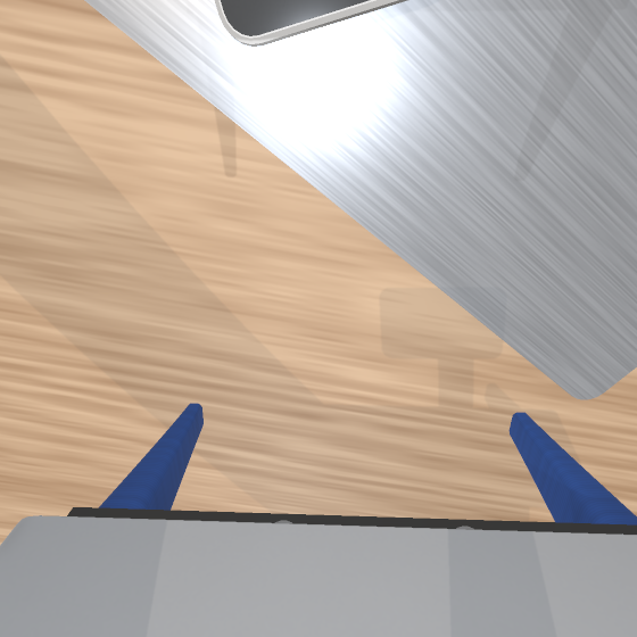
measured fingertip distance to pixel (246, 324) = 7.6 cm
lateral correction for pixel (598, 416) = right
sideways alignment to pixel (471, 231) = 4.7 cm to the right
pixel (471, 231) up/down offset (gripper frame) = 4.5 cm up
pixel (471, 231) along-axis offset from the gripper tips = 6.1 cm
